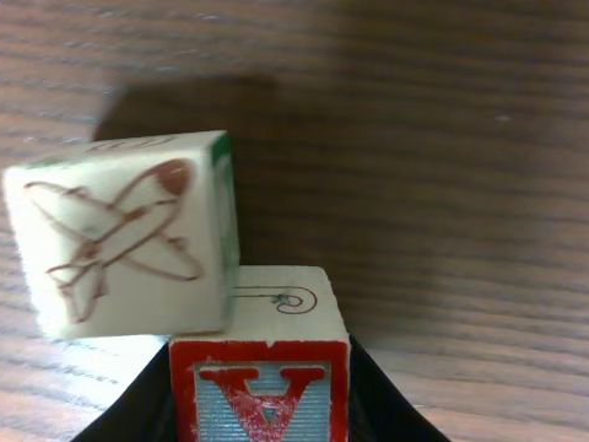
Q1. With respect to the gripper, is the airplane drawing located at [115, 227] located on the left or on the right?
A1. left

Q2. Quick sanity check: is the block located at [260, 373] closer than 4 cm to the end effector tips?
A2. Yes.

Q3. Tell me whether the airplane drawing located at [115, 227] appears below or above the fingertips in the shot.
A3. Above.

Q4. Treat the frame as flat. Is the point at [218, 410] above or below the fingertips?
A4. Below.

